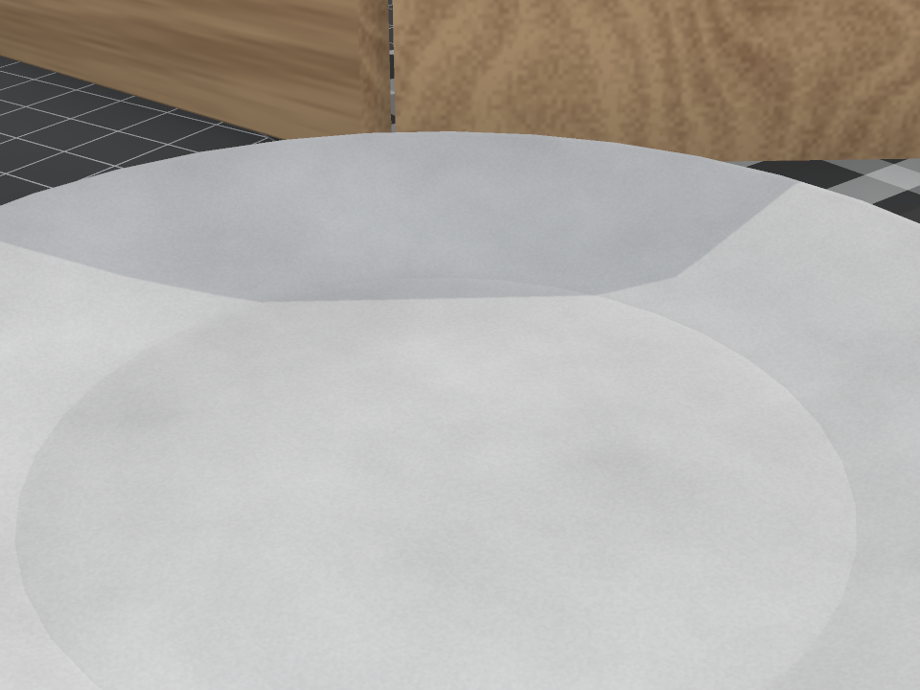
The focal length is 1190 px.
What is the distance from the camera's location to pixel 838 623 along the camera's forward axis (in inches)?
7.31

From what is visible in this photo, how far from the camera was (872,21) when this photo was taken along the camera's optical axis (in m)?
0.351

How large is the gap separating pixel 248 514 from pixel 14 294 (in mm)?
89

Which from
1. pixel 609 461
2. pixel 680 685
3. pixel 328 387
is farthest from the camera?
pixel 328 387

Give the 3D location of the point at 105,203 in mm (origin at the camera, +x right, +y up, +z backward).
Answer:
(-87, 35, -292)

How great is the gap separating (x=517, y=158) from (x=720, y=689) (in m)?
0.179

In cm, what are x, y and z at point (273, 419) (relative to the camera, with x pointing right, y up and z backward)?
(-3.7, -1.5, -23.6)

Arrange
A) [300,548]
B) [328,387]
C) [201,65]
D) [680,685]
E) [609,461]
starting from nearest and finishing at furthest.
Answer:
[680,685] < [300,548] < [609,461] < [328,387] < [201,65]

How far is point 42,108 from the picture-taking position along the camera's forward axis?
1.355 ft

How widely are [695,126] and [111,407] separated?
0.674 feet

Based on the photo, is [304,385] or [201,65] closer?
[304,385]

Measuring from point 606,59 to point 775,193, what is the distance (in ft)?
0.265

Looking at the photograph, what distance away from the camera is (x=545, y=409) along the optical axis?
0.239 metres

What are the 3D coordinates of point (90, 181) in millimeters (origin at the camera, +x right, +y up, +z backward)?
(-92, 41, -297)

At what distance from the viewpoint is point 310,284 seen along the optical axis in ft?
0.938

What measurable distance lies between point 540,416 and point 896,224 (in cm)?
10.4

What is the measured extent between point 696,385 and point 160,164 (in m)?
0.150

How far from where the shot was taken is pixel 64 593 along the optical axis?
0.191 metres

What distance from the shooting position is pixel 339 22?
34.4 centimetres

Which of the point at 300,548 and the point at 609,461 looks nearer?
the point at 300,548

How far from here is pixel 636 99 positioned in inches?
14.15

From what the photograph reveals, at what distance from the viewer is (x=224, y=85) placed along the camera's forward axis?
0.385 meters
